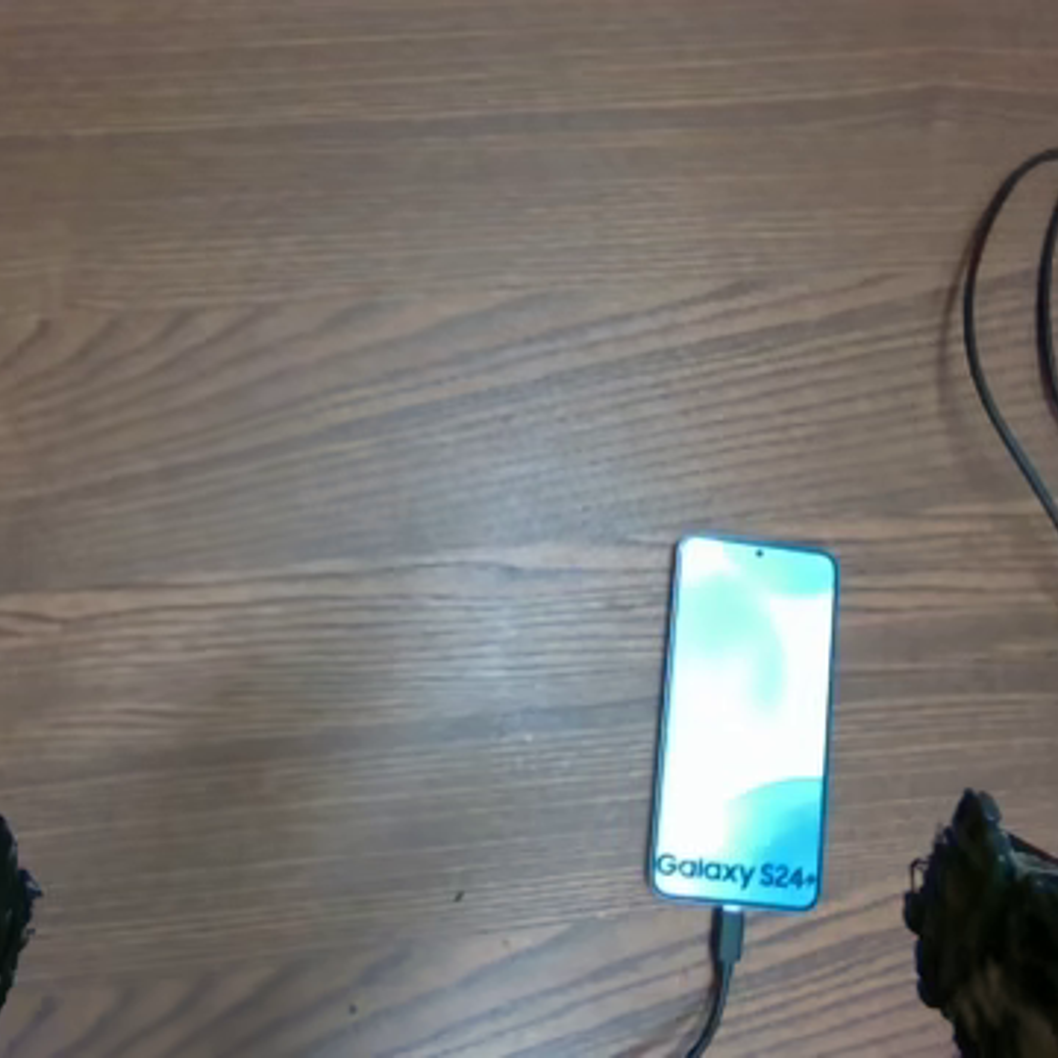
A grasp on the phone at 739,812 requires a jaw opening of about 7 cm.
